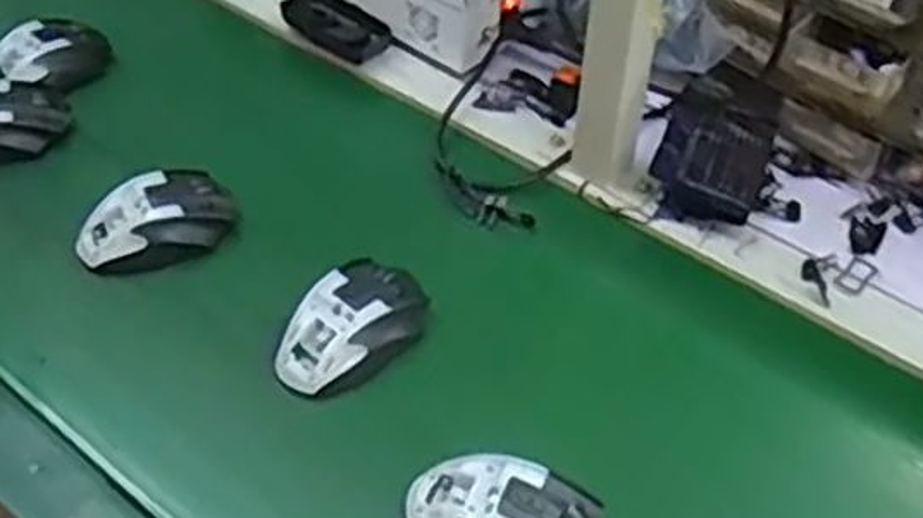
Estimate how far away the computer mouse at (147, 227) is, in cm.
85.1
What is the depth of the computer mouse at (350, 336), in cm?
76.6
